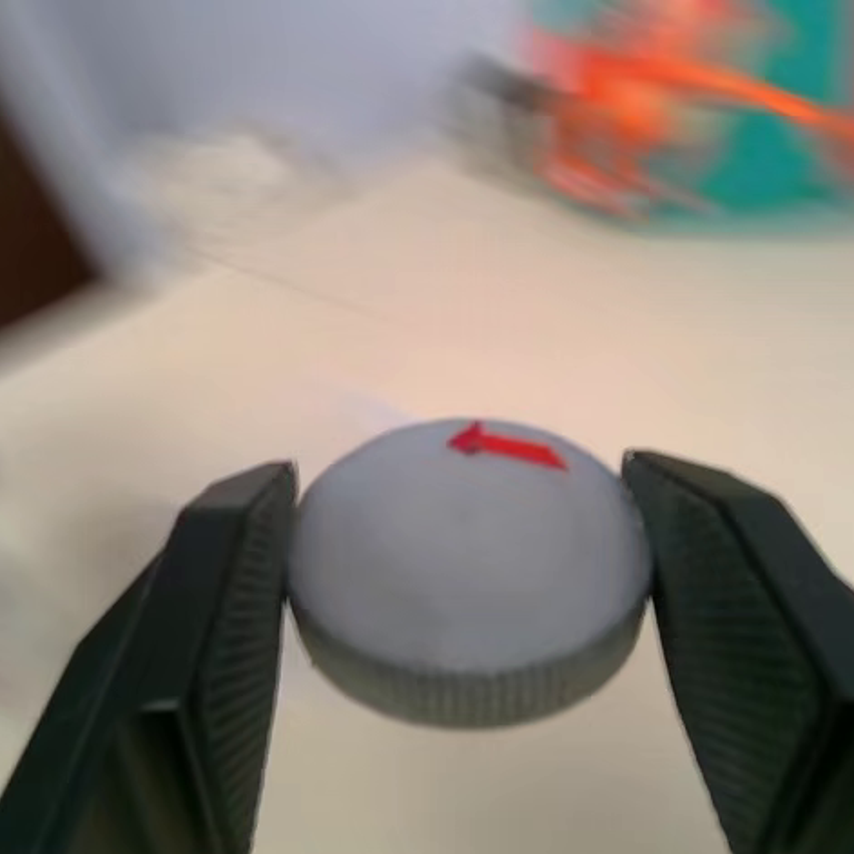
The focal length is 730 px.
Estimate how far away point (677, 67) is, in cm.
42.8
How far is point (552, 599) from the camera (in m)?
0.079
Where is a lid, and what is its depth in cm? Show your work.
Location: (466, 564)
Endpoints: (290, 553), (649, 595)
Span in the image = √((649 - 290)² + (595 - 553)²) = 361 px
Actual span ≈ 4.3 cm
Depth = focal length · actual span / span in the image = 730 · 4.3 / 361 = 8.7 cm
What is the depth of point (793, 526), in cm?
7.1
